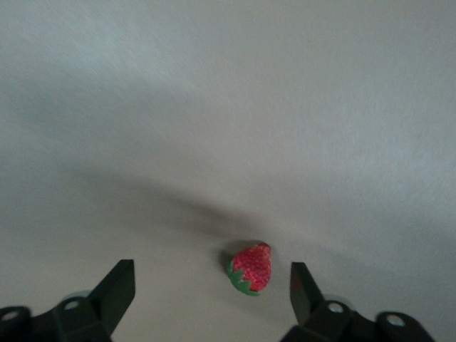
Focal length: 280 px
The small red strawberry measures 0.030 meters across.
